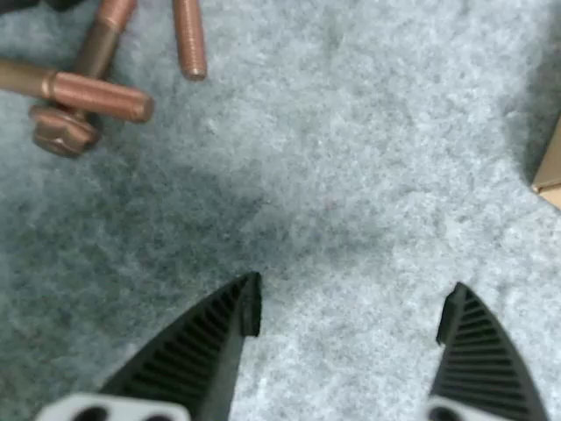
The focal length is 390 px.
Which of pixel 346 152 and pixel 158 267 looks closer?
pixel 158 267

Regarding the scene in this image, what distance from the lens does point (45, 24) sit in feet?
0.434

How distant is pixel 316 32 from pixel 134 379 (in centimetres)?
13.5

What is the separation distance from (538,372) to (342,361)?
8.2 centimetres

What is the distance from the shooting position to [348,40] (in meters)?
0.159

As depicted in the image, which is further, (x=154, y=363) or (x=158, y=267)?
(x=158, y=267)

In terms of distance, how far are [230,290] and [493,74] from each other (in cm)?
14.7

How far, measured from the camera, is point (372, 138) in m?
0.155

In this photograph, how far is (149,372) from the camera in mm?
83

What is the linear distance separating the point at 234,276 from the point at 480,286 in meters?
0.096

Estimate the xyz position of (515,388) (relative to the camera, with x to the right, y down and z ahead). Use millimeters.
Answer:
(45, 36, 79)

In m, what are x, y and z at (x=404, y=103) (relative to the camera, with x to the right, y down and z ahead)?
(0.046, -0.044, 0.161)

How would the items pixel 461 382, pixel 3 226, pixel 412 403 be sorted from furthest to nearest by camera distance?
pixel 412 403 > pixel 3 226 > pixel 461 382

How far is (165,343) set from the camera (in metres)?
0.092

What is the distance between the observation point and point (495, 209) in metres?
0.163

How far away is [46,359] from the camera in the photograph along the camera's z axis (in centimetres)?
11.8

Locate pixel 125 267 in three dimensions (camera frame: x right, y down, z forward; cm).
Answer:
(-5.3, 1.8, 12.7)

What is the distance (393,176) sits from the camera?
15.5cm

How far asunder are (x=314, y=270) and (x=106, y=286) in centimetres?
6.8

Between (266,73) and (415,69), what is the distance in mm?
63

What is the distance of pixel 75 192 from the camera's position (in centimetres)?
12.7

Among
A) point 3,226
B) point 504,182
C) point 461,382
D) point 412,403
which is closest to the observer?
point 461,382
